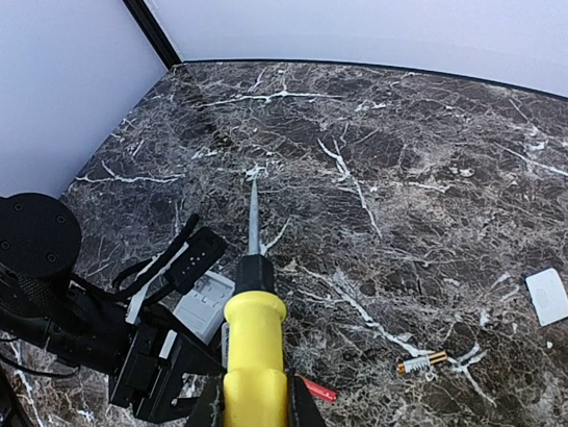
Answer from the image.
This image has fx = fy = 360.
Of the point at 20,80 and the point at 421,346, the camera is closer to the point at 421,346.
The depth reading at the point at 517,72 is 40.8 cm.
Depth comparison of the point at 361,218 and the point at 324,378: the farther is the point at 361,218.
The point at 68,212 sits 18.1 cm from the camera.
